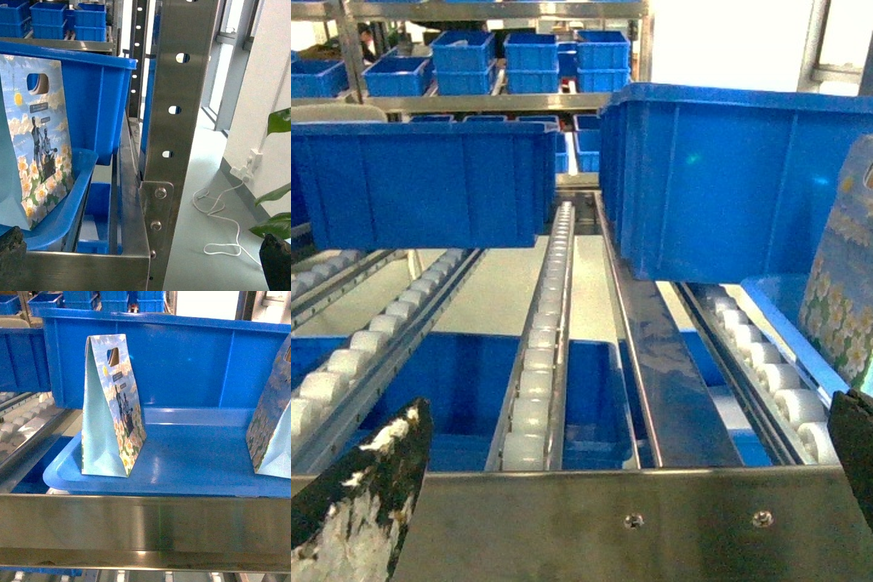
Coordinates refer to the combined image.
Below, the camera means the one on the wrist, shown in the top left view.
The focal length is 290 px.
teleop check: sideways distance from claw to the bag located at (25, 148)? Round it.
From here, 10 cm left.
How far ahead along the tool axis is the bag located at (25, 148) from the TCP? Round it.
Estimated 16 cm.
